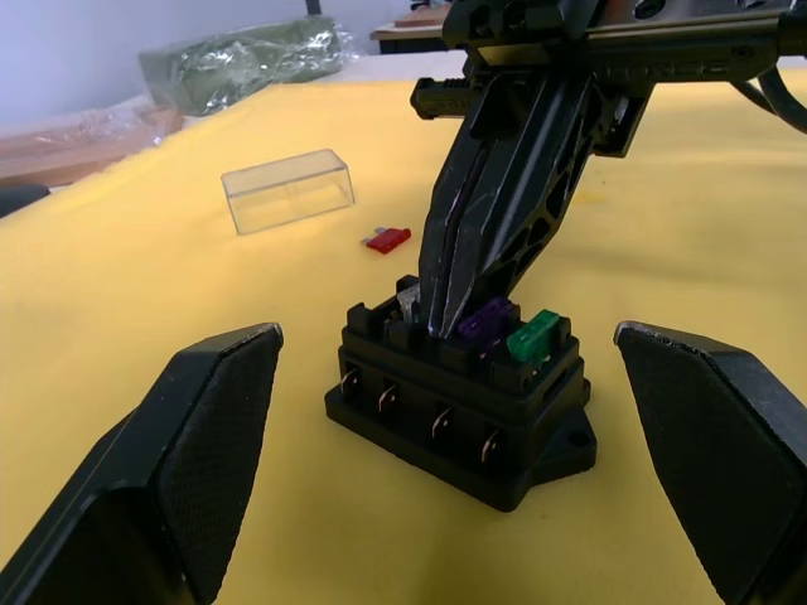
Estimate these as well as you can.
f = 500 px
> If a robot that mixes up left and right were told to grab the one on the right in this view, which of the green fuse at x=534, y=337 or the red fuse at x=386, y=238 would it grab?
the red fuse
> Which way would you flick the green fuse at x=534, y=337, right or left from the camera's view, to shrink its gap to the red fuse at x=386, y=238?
left
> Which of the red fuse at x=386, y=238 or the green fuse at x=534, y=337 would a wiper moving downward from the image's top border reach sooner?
the red fuse
